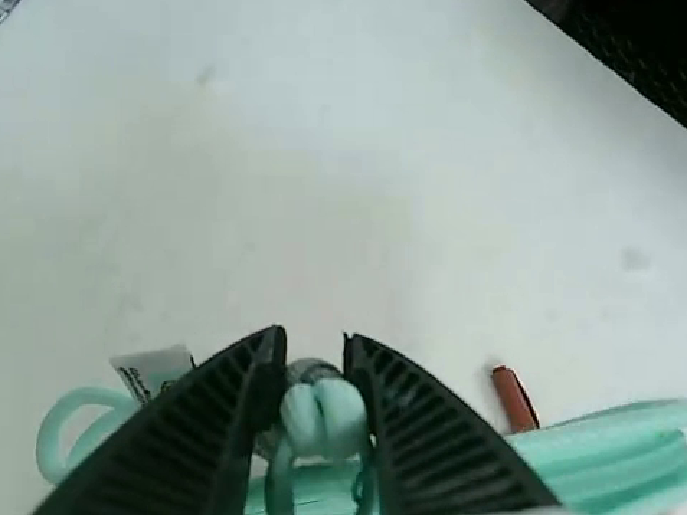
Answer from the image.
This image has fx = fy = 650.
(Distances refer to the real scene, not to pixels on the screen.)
<question>Distance of point [41, 114] relative to point [92, 192]? Tell me briefly.</question>
<answer>It comes to 6.0 cm.</answer>
<question>Which one is closer to the lens, point [393, 379] or point [507, 169], in this image? Tell me briefly.</question>
<answer>I'd say point [393, 379].</answer>
<question>For this image, is point [182, 89] less than 60 cm away from the camera? (Y/N)</question>
<answer>Y</answer>
<question>Checking: how far is point [92, 192] from my camera right now? Tell me briefly.</question>
<answer>36.3 cm from the camera.</answer>
<question>From this vantage point, how far off is point [41, 114]? Tell me briefly.</question>
<answer>It's about 37.7 cm away.</answer>
